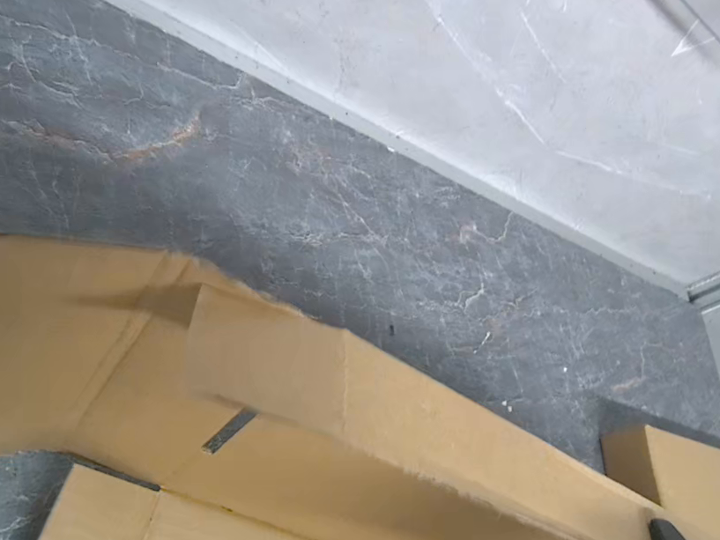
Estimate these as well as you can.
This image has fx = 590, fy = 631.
How far off is the spot at 115,107 from whoever took this picture? I need it in m.
0.395 m
How far off is the spot at 514,183 from whoever took this picture? I need it in m.
0.657 m
How far off is the spot at 52,456 from whoever took this picture? I need it in m.
0.289 m
How far off is the spot at 664,13 from whoever took this picture? I need it in m.
0.491 m
How far off is the spot at 60,115 from whoever took this picture? I need it in m.
0.370 m
How far off is the spot at 663,250 from whoever took this picture? I need it in m.
0.797 m
Give me the depth of the spot at 241,217. I need it in m.
0.417 m
